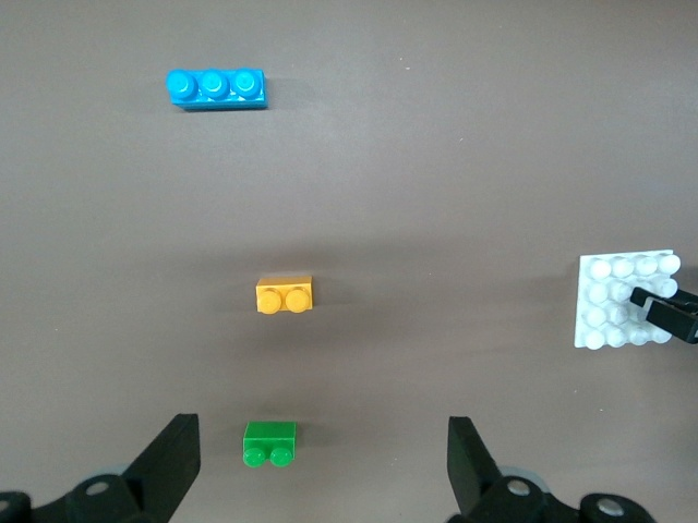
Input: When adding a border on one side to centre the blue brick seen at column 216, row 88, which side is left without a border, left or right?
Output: right
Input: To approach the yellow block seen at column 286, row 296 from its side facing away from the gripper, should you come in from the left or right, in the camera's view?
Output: left
